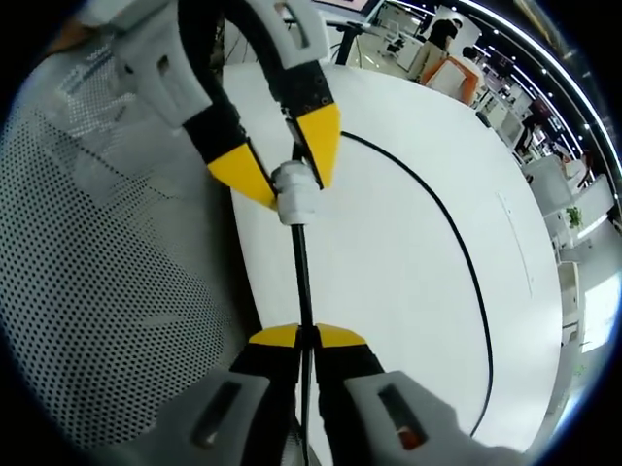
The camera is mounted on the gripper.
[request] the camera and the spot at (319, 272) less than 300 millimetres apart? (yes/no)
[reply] Yes
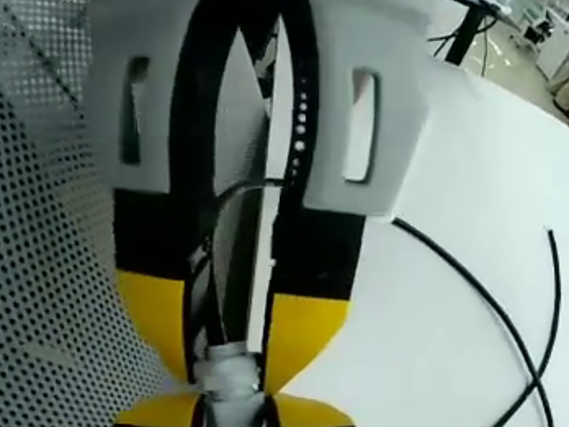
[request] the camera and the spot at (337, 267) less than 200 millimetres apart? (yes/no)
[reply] Yes
